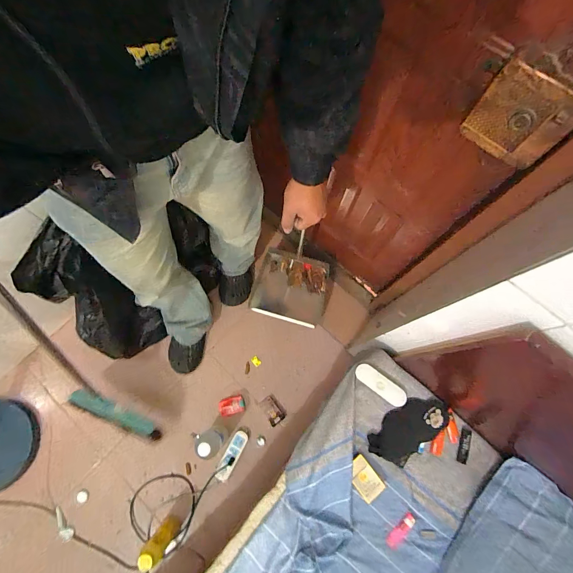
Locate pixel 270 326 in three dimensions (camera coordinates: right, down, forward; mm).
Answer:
(-61, 153, 1210)

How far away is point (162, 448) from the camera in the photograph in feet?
3.538

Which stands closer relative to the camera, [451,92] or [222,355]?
[451,92]

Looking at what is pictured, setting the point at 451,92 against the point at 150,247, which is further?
the point at 150,247

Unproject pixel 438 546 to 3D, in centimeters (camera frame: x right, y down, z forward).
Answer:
(32.6, 55.5, 67.1)

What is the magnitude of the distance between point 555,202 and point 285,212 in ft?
1.429

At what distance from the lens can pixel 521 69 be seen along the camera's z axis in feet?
1.375

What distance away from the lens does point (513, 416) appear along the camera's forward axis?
71.9 cm

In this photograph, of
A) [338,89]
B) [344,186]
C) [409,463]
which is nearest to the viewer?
[338,89]

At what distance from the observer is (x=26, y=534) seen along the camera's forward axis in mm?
1075

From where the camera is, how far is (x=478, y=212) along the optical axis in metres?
0.605

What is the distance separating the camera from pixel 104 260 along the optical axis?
64.3cm

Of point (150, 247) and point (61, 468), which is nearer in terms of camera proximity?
point (150, 247)

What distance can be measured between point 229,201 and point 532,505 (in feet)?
2.976

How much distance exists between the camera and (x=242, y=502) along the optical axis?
40.62 inches

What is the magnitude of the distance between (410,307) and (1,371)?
4.474 ft

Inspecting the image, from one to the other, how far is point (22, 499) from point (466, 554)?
1222mm

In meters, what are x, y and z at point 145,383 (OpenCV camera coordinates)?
(-0.514, 0.353, 1.141)

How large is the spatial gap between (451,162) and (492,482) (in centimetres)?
69.4

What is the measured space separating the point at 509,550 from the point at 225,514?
0.786 m

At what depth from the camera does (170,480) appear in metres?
1.051

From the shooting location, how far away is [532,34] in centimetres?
40.4

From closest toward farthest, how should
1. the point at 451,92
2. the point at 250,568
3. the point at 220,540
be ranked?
the point at 451,92 < the point at 250,568 < the point at 220,540
